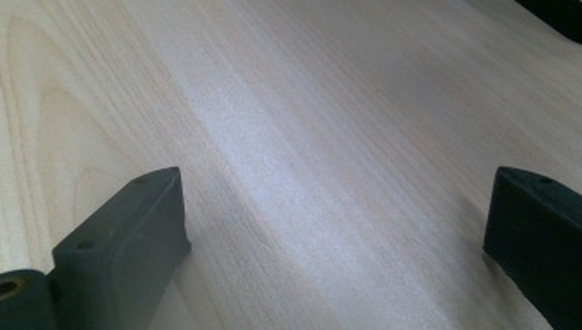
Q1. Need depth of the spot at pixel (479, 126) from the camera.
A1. Roughly 117 mm

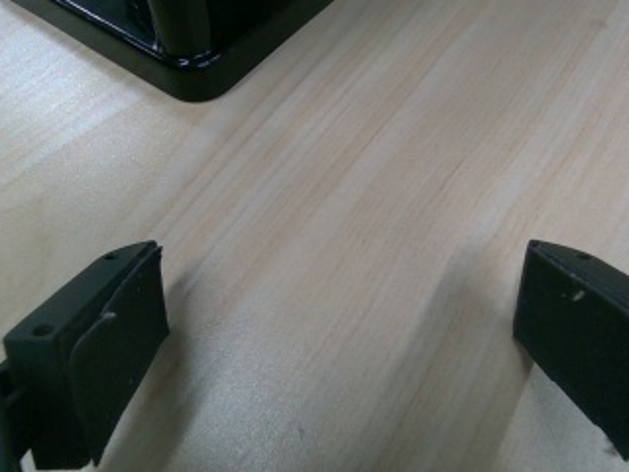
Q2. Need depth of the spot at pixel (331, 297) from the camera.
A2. Roughly 106 mm

